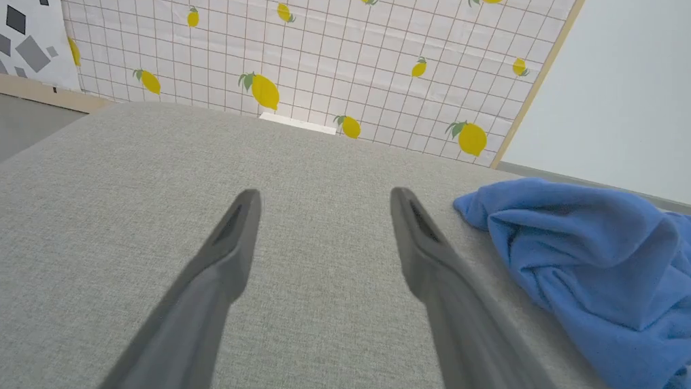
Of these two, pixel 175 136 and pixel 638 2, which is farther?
pixel 638 2

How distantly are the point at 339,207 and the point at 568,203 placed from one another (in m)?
0.16

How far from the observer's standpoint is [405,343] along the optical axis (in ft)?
0.67

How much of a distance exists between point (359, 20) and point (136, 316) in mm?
739

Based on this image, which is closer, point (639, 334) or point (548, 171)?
point (639, 334)

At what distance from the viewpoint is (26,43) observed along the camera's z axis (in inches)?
30.90

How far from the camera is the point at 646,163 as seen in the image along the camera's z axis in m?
1.10

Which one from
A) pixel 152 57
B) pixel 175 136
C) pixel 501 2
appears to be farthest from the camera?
pixel 152 57

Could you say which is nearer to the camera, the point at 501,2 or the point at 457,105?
the point at 501,2

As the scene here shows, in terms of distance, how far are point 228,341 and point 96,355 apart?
0.07 metres

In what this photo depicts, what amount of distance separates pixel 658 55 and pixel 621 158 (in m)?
0.32

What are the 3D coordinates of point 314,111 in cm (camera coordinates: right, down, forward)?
(-8.3, -21.9, 87.0)

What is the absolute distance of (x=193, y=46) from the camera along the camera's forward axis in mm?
784

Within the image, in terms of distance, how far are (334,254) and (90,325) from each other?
15.3 cm

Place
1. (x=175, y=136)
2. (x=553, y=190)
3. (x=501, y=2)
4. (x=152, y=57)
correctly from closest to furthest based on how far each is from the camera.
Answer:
(x=553, y=190), (x=175, y=136), (x=501, y=2), (x=152, y=57)

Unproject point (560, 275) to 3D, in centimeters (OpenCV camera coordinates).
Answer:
(14.0, 5.3, 23.5)

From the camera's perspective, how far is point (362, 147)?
392 millimetres

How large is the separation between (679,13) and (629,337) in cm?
108.7

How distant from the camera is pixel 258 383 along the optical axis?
0.17m

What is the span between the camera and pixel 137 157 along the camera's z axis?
29.5 centimetres

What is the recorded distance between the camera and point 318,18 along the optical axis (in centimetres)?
73.9

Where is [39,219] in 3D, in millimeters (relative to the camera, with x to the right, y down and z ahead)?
(-220, 19, 217)

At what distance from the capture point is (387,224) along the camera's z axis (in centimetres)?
28.6
